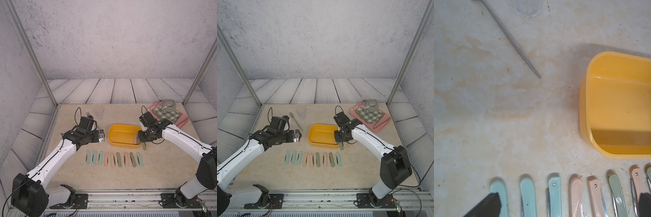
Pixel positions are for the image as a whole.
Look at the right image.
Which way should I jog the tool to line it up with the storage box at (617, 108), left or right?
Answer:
Right
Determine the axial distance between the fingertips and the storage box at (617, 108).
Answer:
0.208 metres
